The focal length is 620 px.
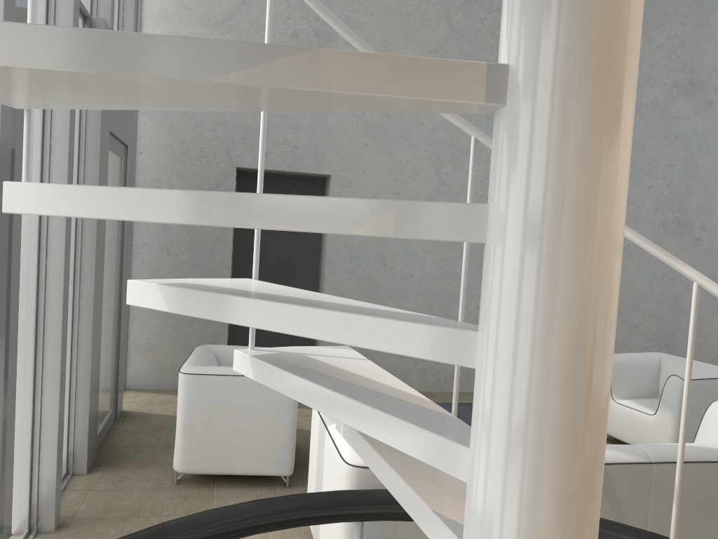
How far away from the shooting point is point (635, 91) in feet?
2.89

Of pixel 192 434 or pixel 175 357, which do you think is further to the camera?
pixel 175 357

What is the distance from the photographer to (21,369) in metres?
2.77

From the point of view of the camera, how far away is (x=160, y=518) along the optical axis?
128 inches

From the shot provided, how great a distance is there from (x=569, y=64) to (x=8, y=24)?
0.76 metres

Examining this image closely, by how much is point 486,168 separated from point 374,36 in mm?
1693

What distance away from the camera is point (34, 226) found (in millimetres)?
2860

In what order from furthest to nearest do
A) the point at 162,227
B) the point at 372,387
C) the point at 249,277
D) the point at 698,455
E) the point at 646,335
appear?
1. the point at 646,335
2. the point at 249,277
3. the point at 162,227
4. the point at 698,455
5. the point at 372,387

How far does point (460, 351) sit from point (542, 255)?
229 mm

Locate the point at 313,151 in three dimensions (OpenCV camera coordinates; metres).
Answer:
(-0.43, -1.12, 5.91)

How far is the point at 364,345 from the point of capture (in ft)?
3.63

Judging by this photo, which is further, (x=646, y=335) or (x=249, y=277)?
(x=646, y=335)

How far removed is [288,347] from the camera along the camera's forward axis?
71.6 inches

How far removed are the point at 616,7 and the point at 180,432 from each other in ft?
11.0

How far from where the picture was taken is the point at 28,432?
9.59 feet

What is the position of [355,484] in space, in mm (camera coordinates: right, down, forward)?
(-14, 803, 2324)

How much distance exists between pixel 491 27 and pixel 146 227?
387 cm

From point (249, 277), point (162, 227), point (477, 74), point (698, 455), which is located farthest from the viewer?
point (249, 277)

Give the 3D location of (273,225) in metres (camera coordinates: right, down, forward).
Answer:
(-0.14, -0.07, 1.03)

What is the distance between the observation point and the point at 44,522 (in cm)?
303

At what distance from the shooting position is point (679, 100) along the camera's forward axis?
6.71 metres

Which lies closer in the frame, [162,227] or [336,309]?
[336,309]

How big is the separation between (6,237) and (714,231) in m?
7.03
